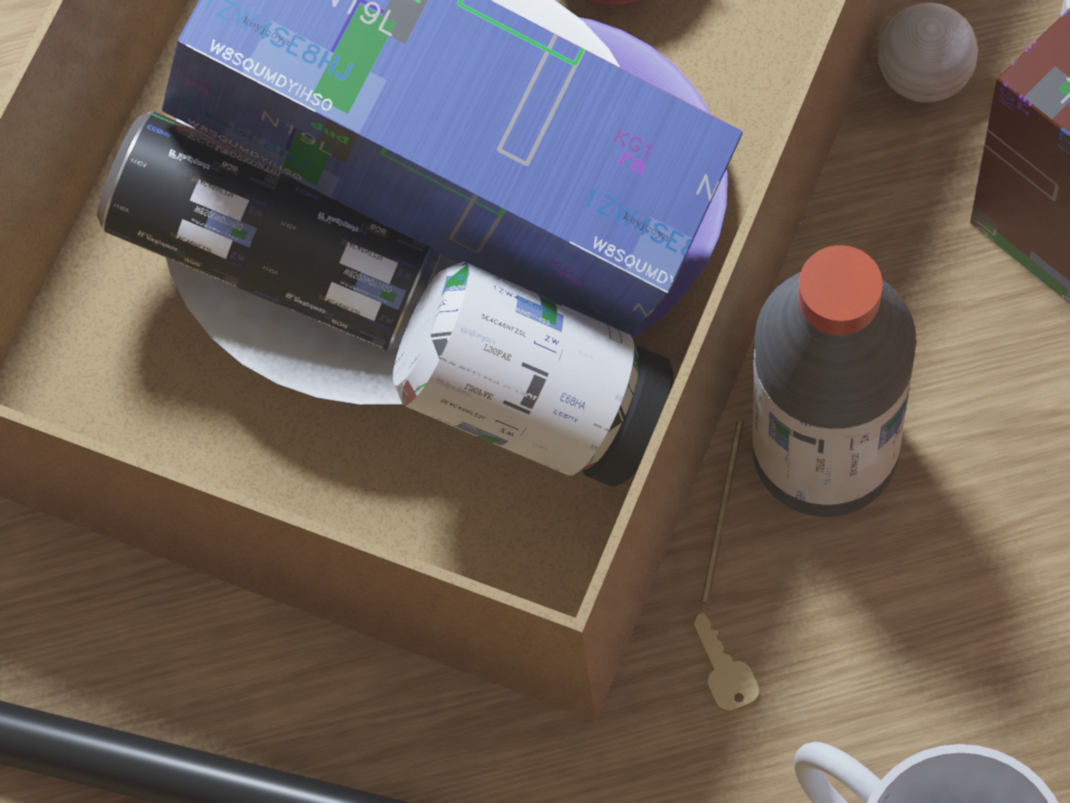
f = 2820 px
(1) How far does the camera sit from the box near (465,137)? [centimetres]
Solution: 106.9
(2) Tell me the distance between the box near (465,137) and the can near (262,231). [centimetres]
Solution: 10.3
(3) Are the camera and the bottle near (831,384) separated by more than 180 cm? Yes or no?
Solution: no
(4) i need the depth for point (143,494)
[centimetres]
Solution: 109.5
